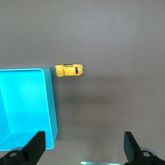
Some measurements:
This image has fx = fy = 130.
the car at (69, 70) physical width: 2 inches
the car at (69, 70) major axis length: 4 inches
